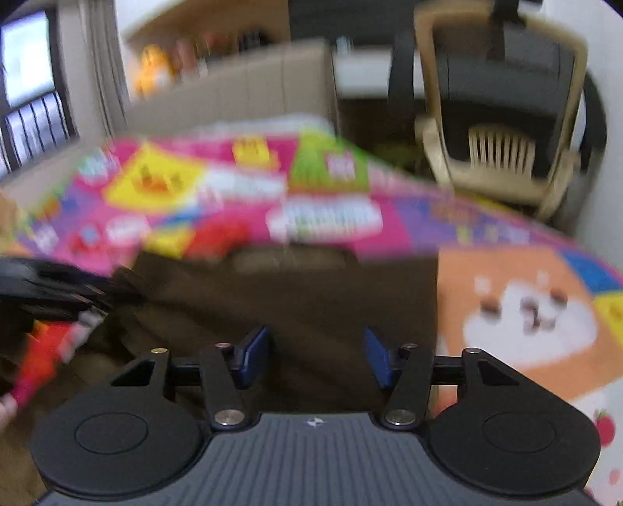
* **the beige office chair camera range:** 23 inches
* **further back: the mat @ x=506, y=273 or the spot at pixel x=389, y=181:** the spot at pixel x=389, y=181
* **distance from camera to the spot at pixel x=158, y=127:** 53 inches
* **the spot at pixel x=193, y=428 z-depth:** 2 inches
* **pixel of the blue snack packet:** not visible
